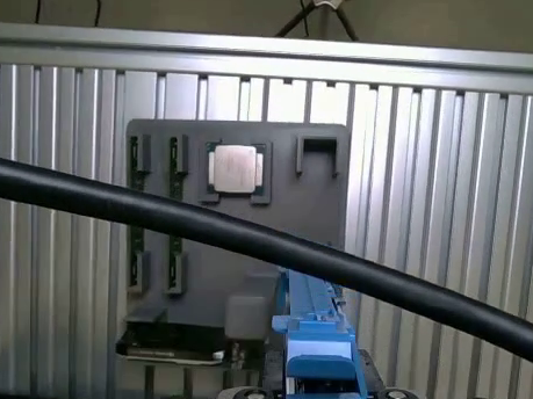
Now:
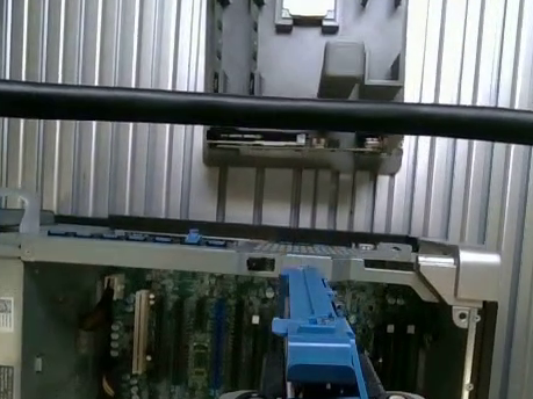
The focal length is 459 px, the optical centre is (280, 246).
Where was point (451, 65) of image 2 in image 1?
[395, 236]
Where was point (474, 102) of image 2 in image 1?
[421, 275]
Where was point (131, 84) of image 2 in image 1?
[50, 258]
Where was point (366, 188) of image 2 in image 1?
hidden
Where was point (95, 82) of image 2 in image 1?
[12, 256]
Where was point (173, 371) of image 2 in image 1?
out of view
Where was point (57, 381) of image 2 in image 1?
out of view
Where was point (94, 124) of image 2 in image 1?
[13, 300]
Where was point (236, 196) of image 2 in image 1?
[166, 375]
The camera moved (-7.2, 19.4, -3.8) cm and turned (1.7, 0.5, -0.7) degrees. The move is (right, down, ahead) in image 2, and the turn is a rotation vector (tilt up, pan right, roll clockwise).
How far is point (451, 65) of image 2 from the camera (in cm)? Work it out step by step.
In image 1: (395, 236)
Lens distortion: small
Without the rotation = (395, 236) rotated by (-1.7, -0.5, 0.7) degrees = (391, 251)
Parallax in y = 251 - 65 = 186 px
Pixels from centre = 251 - 246 = 5 px
Depth = (focal length * move down - pixels from centre * move ahead) / parallax = (459 * 19.4 - 5 * (-3.8)) / 186 = (8904.6 - (-19)) / 186 = 8923.6 / 186 = 48.0 cm
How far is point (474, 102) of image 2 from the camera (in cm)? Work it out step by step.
In image 1: (421, 275)
Lens distortion: small
Without the rotation = (421, 275) rotated by (-1.7, -0.5, 0.7) degrees = (417, 290)
Parallax in y = 290 - 102 = 188 px
Pixels from centre = 290 - 246 = 44 px
Depth = (focal length * move down - pixels from centre * move ahead) / parallax = (459 * 19.4 - 44 * (-3.8)) / 188 = (8904.6 - (-167.2)) / 188 = 9071.8 / 188 = 48.3 cm
